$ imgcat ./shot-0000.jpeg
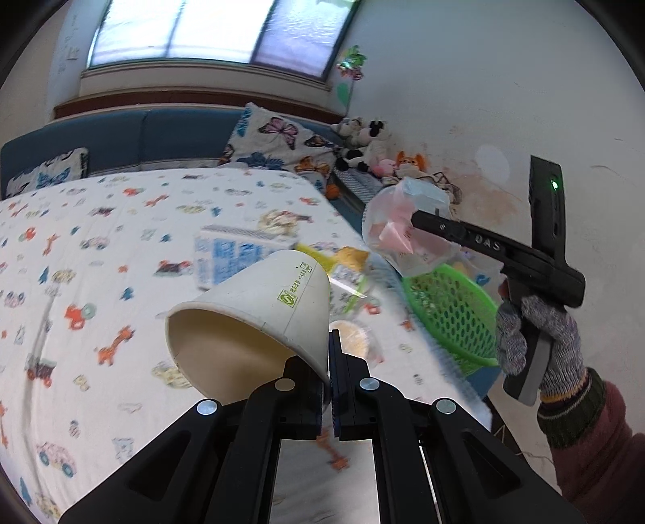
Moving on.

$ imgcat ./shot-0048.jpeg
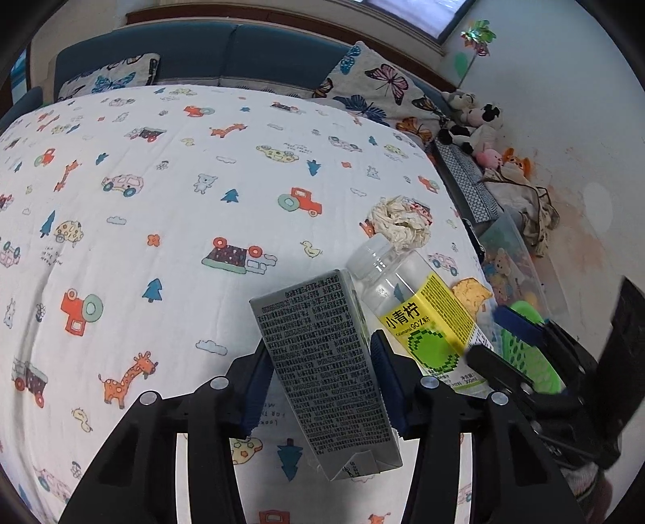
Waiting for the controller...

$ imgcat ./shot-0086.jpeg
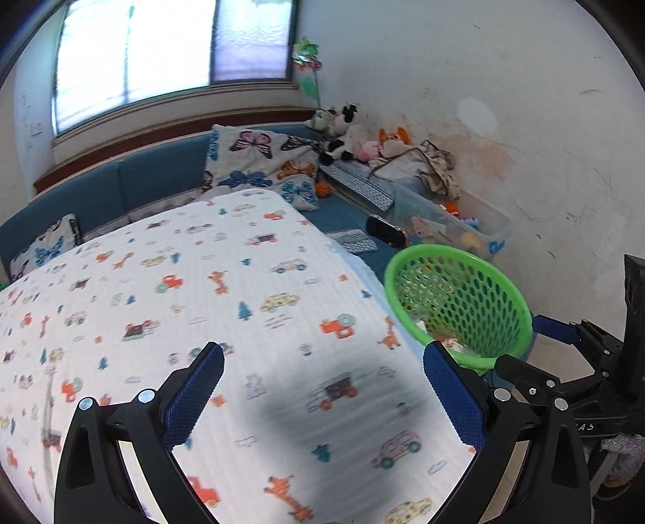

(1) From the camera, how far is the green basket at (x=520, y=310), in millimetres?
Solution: 326 millimetres
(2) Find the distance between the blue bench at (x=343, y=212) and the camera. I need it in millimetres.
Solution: 1164 millimetres
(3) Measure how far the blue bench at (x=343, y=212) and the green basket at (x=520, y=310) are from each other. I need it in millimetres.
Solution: 944 millimetres
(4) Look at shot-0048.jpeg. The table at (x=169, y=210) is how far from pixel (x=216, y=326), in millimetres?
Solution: 112 millimetres
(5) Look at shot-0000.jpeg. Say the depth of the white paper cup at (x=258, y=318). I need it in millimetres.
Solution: 80 millimetres
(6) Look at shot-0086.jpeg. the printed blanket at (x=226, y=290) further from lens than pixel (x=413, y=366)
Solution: yes
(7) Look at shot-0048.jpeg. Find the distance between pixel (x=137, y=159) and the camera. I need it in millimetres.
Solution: 191 millimetres
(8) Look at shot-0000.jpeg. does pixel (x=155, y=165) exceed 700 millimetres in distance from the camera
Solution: yes
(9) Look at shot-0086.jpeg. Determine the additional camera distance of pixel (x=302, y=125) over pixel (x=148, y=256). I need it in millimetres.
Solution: 902 millimetres
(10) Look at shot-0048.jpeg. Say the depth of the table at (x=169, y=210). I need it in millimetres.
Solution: 183 millimetres
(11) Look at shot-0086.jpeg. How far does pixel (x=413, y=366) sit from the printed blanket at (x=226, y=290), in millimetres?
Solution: 258 millimetres
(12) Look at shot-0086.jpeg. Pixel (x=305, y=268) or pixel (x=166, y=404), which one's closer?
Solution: pixel (x=166, y=404)
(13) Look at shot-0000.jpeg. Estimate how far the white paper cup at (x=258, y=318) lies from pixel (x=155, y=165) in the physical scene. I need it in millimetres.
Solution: 1292 millimetres
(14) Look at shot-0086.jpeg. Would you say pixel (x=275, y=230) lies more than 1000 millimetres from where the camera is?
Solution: no
